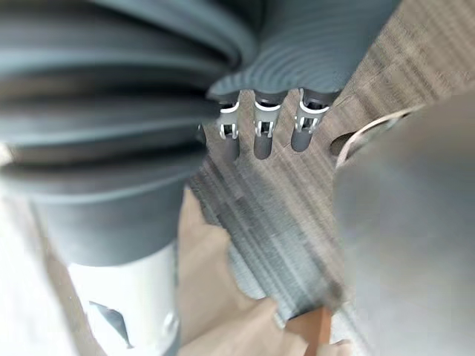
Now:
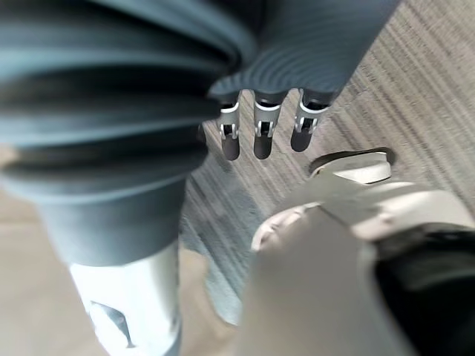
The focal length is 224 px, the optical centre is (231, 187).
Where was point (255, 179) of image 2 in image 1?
[273, 160]
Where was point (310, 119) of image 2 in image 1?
on the gripper
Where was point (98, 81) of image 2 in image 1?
on the gripper
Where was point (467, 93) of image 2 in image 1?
out of view
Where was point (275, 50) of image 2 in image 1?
on the gripper
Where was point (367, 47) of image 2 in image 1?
on the gripper
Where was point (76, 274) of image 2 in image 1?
on the gripper
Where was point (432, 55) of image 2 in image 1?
[457, 28]
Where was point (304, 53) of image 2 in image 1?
on the gripper
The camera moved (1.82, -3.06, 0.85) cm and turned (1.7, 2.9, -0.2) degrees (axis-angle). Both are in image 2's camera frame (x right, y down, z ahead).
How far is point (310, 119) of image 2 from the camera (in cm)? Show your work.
In image 1: it moves with the camera, so can't triangulate
Depth by eye ≈ 14.8 cm
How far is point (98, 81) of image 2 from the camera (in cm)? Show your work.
In image 1: it moves with the camera, so can't triangulate
Depth by eye ≈ 4.5 cm
